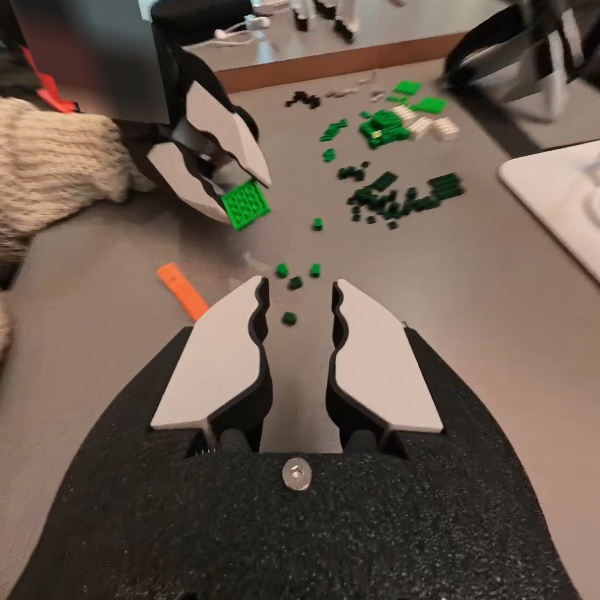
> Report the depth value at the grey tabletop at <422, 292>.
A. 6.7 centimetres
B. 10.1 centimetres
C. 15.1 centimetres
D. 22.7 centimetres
D
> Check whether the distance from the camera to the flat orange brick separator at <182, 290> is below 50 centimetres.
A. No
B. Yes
B
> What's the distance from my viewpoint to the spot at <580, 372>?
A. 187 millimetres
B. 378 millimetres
A
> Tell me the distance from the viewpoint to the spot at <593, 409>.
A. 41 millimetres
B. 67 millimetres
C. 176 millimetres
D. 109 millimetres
C
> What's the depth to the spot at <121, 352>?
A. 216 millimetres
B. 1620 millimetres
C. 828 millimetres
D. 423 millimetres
A
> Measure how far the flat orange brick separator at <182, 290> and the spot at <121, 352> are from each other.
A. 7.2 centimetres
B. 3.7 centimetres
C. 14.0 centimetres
A
